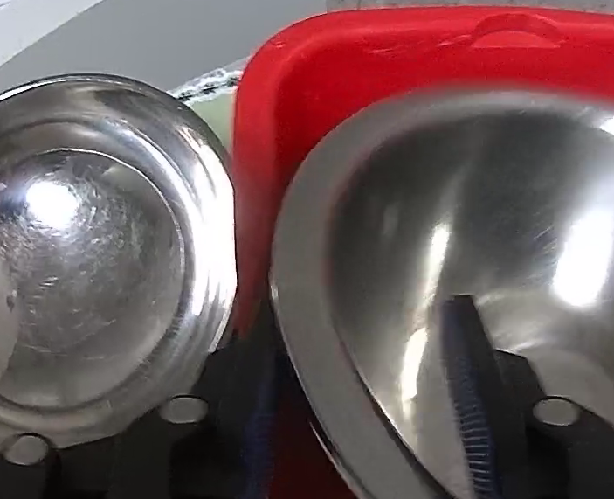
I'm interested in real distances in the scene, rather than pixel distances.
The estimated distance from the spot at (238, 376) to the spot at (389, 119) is 8.4 centimetres.
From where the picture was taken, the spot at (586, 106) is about 15.4 centimetres away.
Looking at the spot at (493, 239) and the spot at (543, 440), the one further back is the spot at (493, 239).
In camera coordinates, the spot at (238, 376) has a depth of 9.3 centimetres.
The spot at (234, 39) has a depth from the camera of 49.7 centimetres.
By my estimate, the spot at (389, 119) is 14.3 centimetres from the camera.
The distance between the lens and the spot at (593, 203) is 16.3 centimetres.
